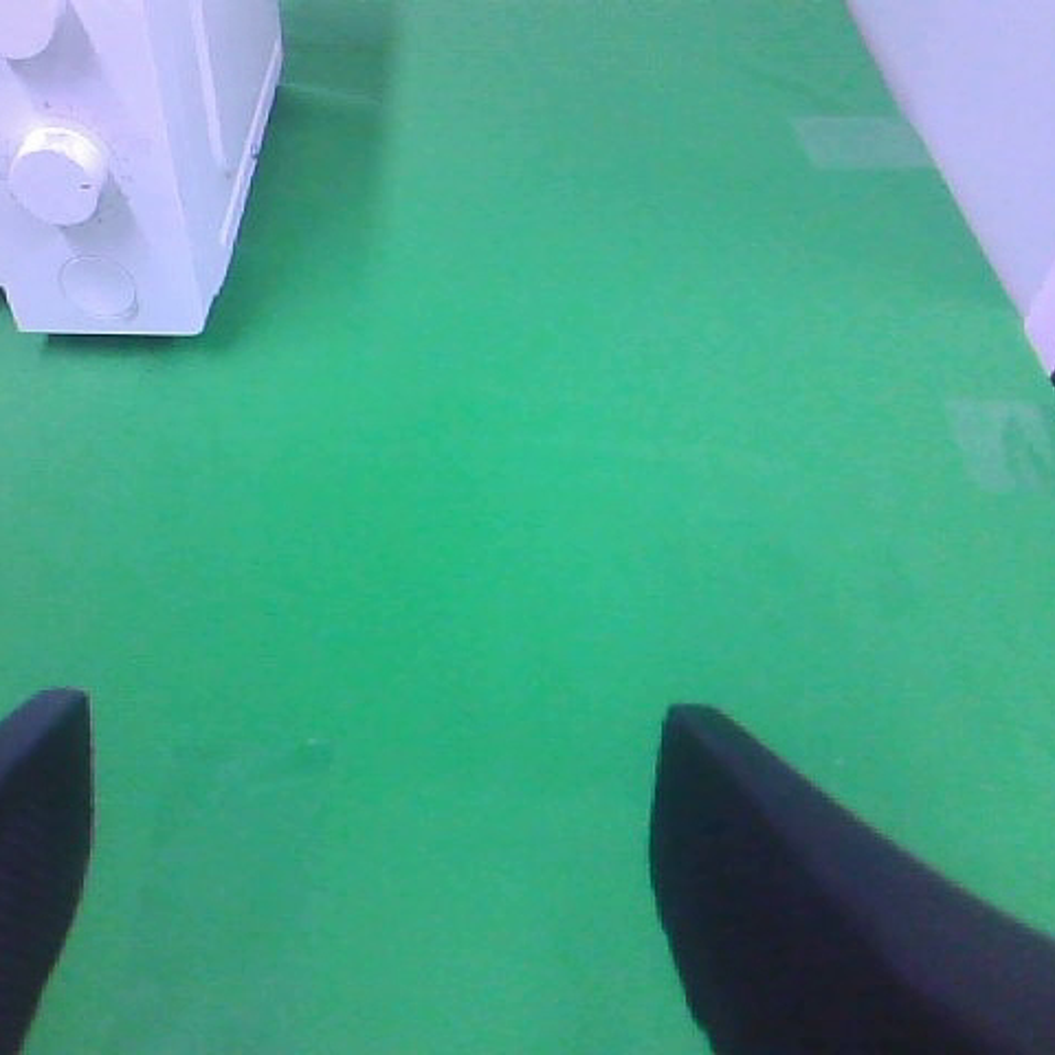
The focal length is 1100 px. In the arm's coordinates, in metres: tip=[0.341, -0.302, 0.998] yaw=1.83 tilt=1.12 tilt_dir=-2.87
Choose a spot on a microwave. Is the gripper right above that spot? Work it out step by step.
Microwave: at (165, 130)
Spot straight below the gripper: below the image
Offset right in the image ≈ -0.084 m
Offset up in the image ≈ 0.352 m
Image right, in the arm's axes = (cos(yaw), sin(yaw)) = (cos(1.83), sin(1.83)) = (-0.256, 0.967)
Image up, in the arm's axes = (-sin(yaw), cos(yaw)) = (-0.967, -0.256)
Move = offset right × image right + offset up × image up = -0.084 × (-0.256, 0.967) + 0.352 × (-0.967, -0.256) = (-0.319, -0.171) m
Target = tip + move = (0.341, -0.302) + (-0.319, -0.171) = (0.022, -0.473) m
Length of the move = √((-0.319)² + (-0.171)²) = 0.362 m
Lined up (within 0.02 m)? 0.362 ≥ 0.02, so no
